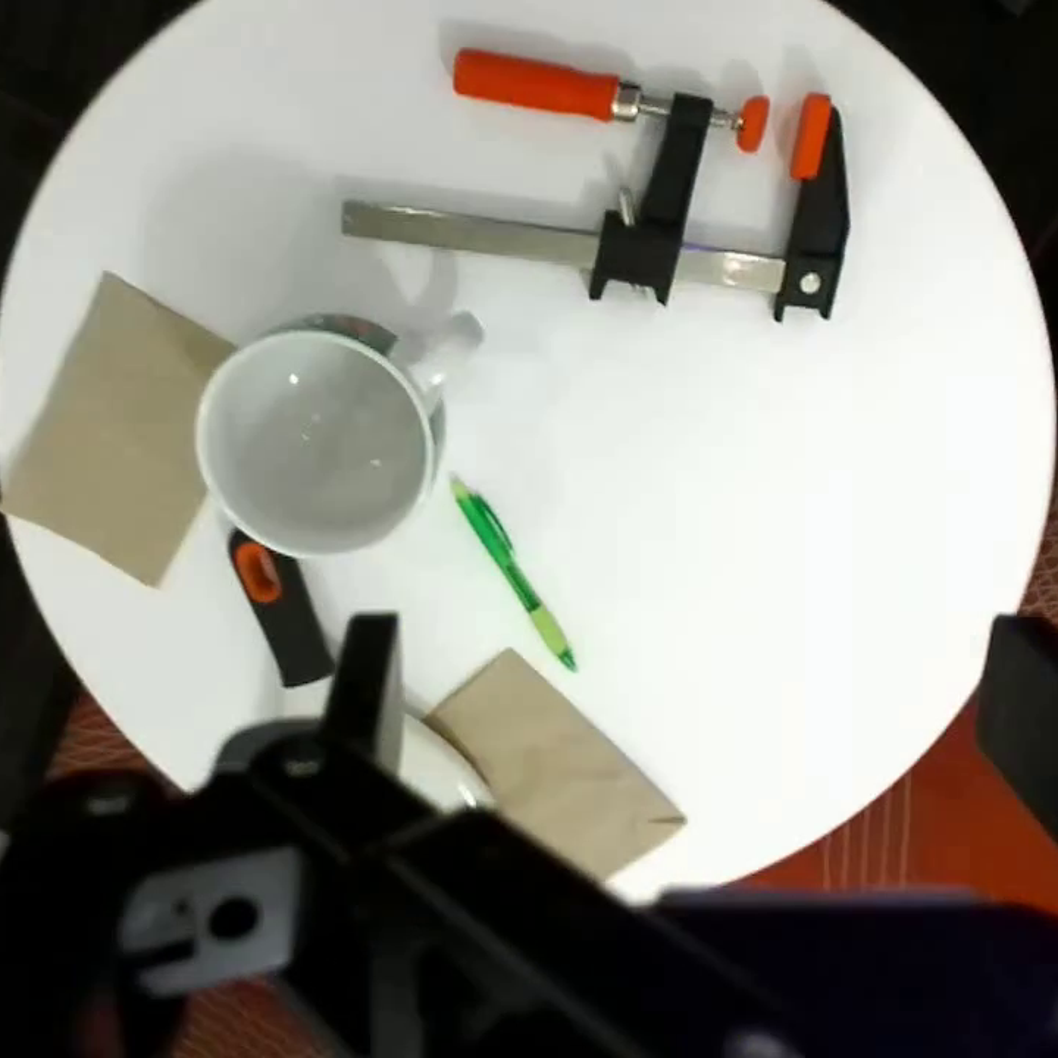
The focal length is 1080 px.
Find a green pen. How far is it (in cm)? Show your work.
Pixel: (512, 570)
Opposite edges: (456, 477), (575, 668)
Apparent size = √((575 - 456)² + (668 - 477)²) = 225 px
Physical size ≈ 14.1 cm
Distance = focal length · physical size / apparent size = 1080 · 14.1 / 225 = 67.7 cm
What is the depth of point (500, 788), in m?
0.70
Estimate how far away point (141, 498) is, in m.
0.65
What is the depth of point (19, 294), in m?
0.60
